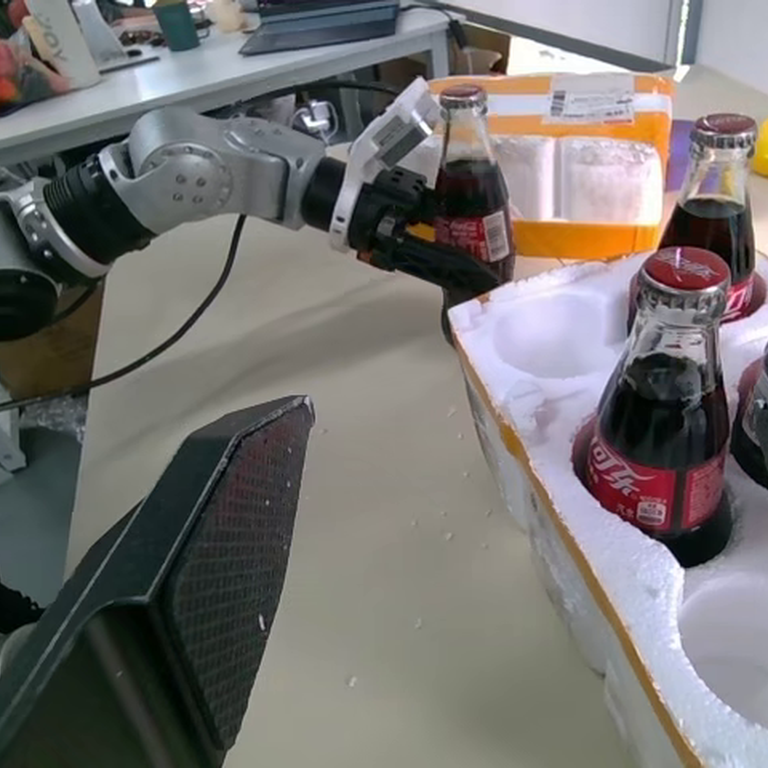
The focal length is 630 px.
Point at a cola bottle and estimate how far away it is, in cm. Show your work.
Pixel: (466, 188)
Endpoints: (455, 86), (477, 258)
Size in pixels = √((477 - 455)² + (258 - 86)²) = 173 px
Real size ≈ 10.2 cm
Distance from the camera = focal length × real size / size in pixels = 630 × 10.2 / 173 = 37.1 cm
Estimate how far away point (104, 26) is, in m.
1.331
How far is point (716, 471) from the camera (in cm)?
22.3
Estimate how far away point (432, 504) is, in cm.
36.4
